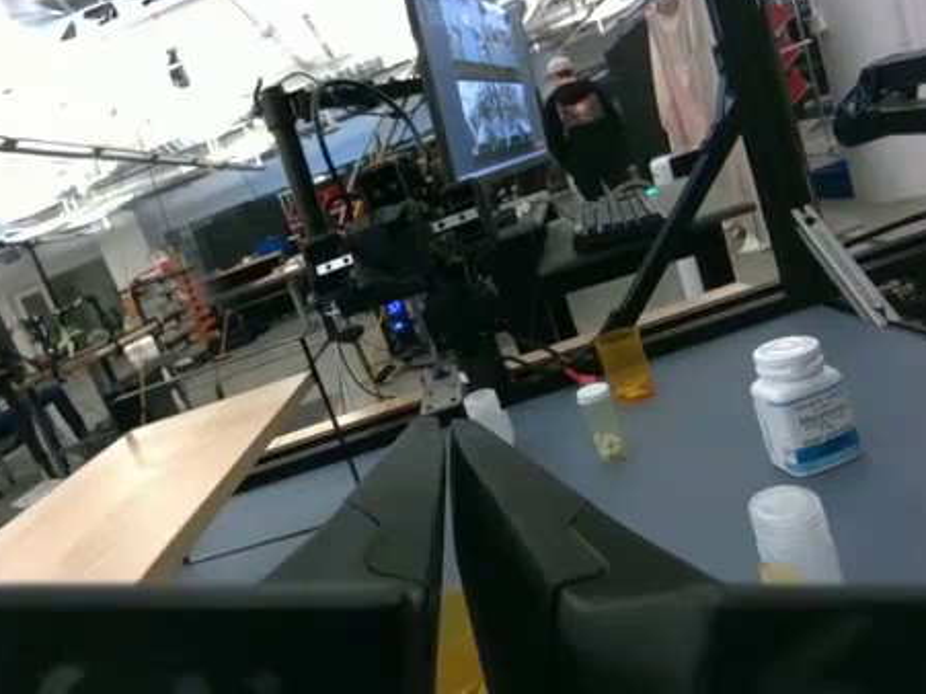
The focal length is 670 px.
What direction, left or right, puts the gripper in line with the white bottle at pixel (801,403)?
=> right
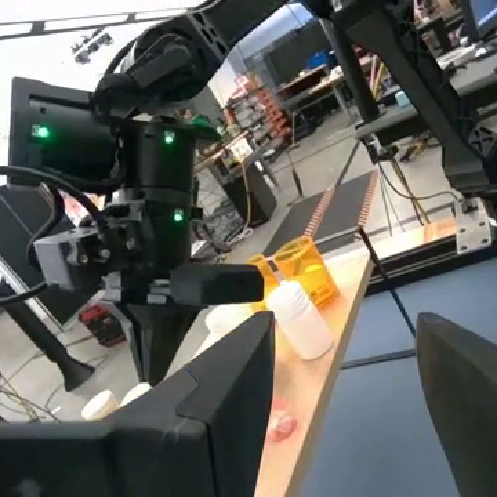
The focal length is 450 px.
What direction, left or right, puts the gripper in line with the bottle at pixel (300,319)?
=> left
